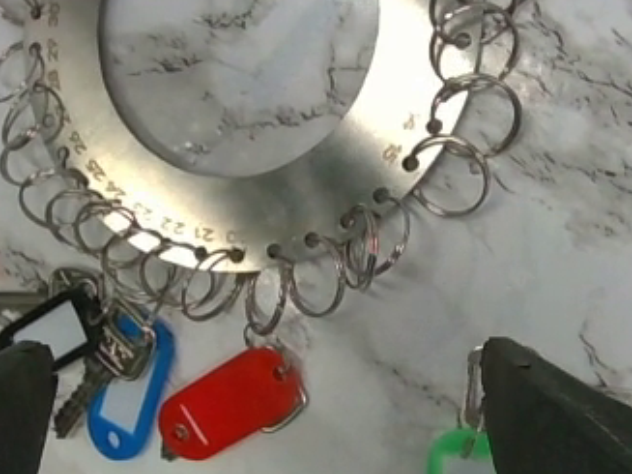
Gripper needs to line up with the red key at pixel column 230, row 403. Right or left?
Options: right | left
left
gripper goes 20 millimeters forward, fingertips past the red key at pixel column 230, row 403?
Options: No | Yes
No
